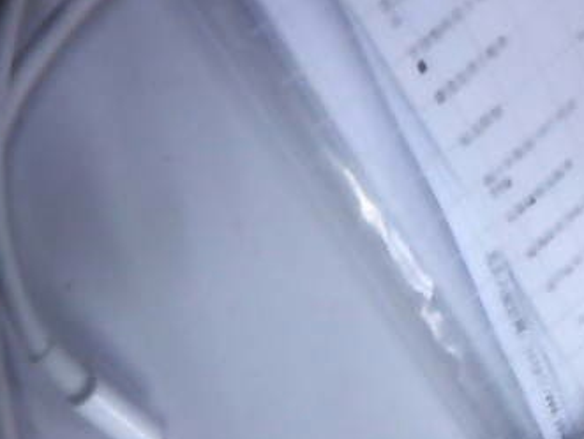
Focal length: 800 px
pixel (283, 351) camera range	162 mm
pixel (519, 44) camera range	169 mm
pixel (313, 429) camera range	167 mm
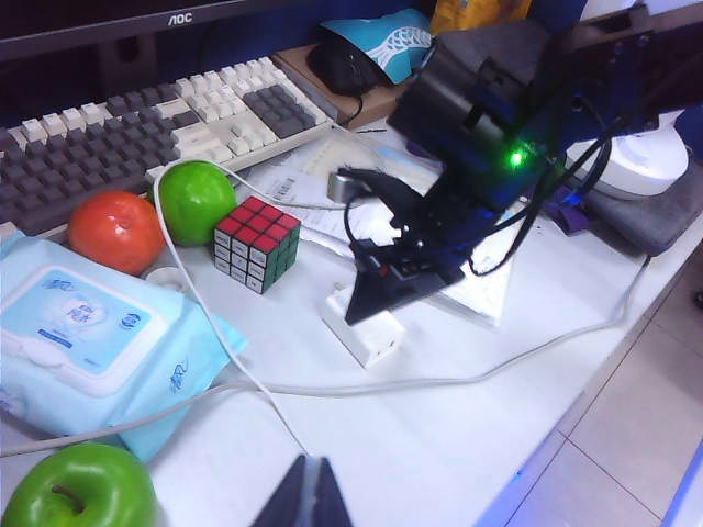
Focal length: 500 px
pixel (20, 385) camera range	344 mm
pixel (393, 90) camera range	742 mm
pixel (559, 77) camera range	298 mm
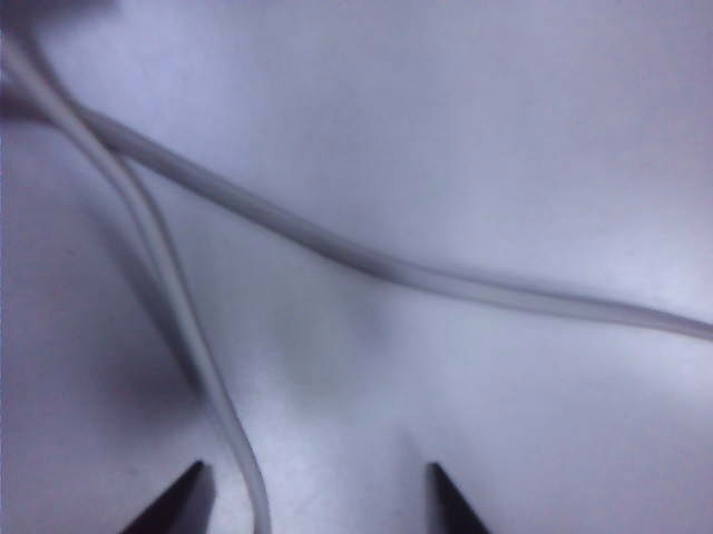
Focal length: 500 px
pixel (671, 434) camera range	164 mm
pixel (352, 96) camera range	123 mm
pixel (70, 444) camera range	117 mm
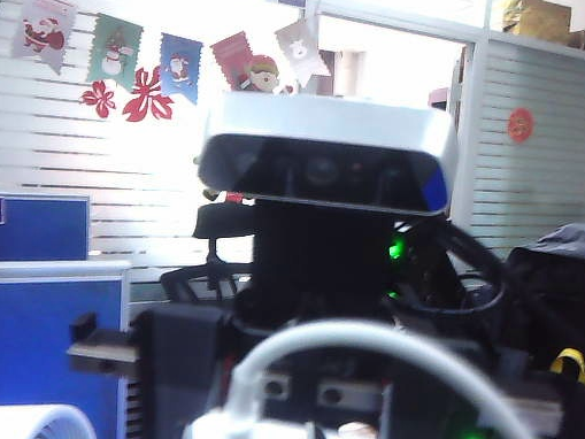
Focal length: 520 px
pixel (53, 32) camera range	1727 mm
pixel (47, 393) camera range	668 mm
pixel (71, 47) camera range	1745 mm
